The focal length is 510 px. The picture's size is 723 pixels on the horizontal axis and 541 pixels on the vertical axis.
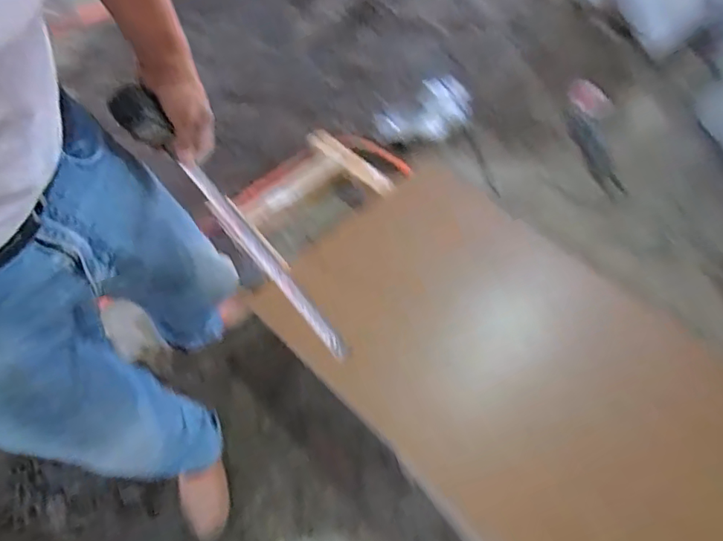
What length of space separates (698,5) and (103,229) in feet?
5.857

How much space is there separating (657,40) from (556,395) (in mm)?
1196

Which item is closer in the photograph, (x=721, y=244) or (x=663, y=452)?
(x=663, y=452)

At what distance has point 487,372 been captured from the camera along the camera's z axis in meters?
1.142

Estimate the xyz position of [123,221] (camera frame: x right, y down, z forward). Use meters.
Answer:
(-0.268, -0.056, 0.573)

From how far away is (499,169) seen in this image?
56.22 inches

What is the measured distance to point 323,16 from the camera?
173.9 centimetres

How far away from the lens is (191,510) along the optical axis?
1034mm

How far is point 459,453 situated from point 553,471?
0.183m

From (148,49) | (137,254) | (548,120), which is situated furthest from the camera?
(548,120)

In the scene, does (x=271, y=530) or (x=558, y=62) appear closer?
(x=271, y=530)

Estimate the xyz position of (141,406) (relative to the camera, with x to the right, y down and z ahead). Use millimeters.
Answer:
(-295, 183, 683)

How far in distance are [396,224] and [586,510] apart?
2.501ft

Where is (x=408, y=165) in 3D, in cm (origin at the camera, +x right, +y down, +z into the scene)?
(13.3, -29.7, 143.7)

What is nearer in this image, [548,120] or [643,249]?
[643,249]

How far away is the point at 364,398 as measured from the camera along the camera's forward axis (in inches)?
44.30

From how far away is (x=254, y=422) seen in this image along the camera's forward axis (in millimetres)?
1126

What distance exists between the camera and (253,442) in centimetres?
110.5

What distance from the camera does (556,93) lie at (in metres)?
1.543

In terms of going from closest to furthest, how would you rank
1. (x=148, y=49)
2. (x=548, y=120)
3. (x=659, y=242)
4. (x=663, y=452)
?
(x=148, y=49) → (x=663, y=452) → (x=659, y=242) → (x=548, y=120)

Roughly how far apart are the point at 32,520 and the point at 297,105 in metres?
1.306

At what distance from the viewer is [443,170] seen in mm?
1408

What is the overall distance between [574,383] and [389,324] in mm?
420
